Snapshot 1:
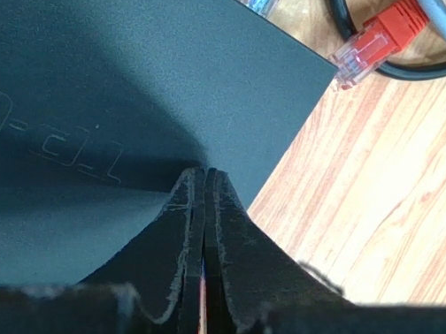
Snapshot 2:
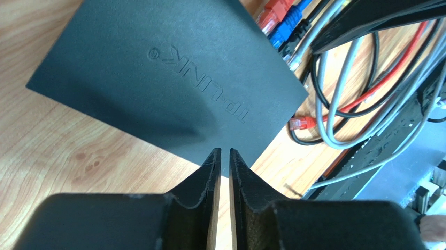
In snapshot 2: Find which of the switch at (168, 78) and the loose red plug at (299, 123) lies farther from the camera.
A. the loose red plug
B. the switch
A. the loose red plug
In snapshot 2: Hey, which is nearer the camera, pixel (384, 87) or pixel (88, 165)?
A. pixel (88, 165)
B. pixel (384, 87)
A. pixel (88, 165)
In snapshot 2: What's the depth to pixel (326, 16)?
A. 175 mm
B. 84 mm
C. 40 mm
A. 175 mm
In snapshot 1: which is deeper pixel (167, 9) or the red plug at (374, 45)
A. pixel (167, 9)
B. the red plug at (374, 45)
B. the red plug at (374, 45)
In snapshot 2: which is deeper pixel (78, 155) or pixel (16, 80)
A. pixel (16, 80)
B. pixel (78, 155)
B. pixel (78, 155)
